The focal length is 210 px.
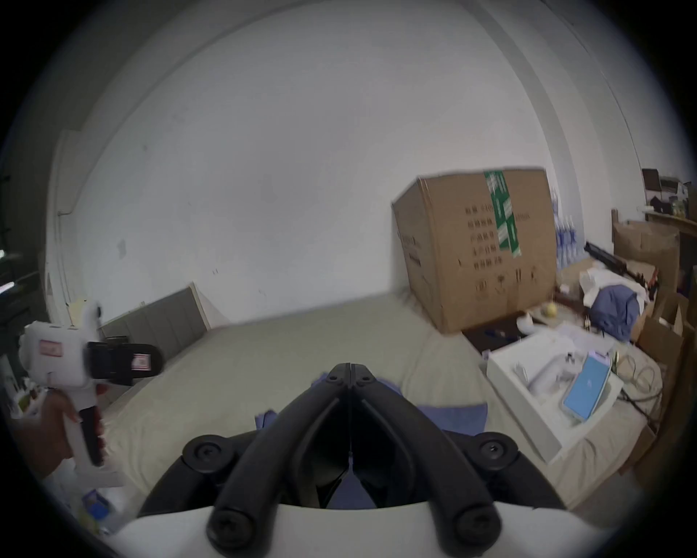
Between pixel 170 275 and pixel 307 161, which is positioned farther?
pixel 170 275

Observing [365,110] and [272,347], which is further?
[365,110]

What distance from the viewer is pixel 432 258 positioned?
59.0 cm

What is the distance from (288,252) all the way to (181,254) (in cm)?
94.4

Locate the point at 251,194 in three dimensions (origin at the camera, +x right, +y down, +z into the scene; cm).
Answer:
(-61.7, -54.1, 114.9)

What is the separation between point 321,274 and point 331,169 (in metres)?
0.630

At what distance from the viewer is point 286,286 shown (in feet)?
4.160

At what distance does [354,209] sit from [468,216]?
723 mm

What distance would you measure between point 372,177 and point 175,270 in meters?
1.639

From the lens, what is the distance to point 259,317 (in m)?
1.330

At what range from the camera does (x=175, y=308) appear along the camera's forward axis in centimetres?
106.5

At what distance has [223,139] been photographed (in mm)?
1059

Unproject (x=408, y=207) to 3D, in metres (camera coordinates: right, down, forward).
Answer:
(0.230, -0.273, 0.738)

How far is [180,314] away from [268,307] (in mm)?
651

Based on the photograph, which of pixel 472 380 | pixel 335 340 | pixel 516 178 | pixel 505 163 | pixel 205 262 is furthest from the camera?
pixel 205 262

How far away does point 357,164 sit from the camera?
1072mm

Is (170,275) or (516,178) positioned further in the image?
(170,275)

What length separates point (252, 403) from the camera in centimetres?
50.3

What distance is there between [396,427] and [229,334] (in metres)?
1.406

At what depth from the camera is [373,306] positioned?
107.1cm

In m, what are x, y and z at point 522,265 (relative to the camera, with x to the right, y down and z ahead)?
(0.592, -0.046, 0.536)

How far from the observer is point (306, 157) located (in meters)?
1.078

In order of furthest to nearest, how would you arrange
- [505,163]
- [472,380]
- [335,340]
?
[505,163]
[335,340]
[472,380]
